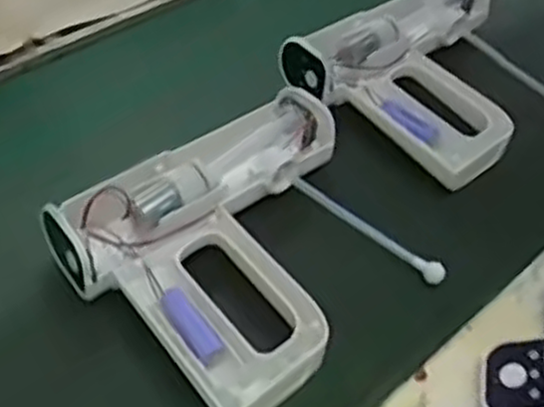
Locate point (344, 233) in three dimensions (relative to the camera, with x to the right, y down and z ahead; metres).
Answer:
(0.048, 0.020, 0.509)

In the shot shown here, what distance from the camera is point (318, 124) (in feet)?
1.84

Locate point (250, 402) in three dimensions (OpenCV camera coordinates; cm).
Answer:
(-1.1, 10.5, 40.5)

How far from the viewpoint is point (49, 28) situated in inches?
27.06

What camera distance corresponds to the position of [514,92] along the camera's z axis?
0.67m

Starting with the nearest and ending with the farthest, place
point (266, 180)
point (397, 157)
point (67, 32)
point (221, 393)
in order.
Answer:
point (221, 393), point (266, 180), point (397, 157), point (67, 32)

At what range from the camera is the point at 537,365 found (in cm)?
40.5

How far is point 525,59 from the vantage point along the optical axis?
0.96 m

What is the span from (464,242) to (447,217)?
0.85 inches

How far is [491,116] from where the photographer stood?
23.47 inches

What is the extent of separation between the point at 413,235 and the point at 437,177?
0.05 metres

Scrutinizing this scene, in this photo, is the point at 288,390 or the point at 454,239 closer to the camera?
the point at 288,390

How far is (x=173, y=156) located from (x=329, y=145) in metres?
0.12

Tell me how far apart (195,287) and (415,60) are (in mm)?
305

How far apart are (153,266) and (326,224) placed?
0.12 metres

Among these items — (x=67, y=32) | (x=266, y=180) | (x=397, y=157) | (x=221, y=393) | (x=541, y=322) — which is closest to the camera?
(x=221, y=393)

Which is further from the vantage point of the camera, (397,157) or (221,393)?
(397,157)

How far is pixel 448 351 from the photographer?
447 mm

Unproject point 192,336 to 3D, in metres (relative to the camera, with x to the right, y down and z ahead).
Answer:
(-0.044, 0.074, 0.429)

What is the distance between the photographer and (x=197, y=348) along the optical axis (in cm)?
42.5

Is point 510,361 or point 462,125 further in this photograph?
point 462,125

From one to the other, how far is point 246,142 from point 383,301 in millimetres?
147

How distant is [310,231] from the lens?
0.52 meters
